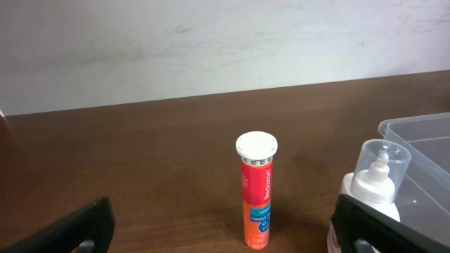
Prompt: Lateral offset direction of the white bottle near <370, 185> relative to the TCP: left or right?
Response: Right.

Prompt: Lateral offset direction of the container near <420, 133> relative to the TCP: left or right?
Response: Right.

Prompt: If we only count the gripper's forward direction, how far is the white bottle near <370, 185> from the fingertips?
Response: Around 7.6 cm.

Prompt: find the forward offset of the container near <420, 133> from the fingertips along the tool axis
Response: Around 16.7 cm.

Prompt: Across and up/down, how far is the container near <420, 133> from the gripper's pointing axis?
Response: 23.1 cm right; 5.2 cm down.

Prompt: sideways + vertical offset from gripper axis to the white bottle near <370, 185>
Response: 12.0 cm right; 5.3 cm down.

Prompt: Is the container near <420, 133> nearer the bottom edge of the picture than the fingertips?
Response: No.

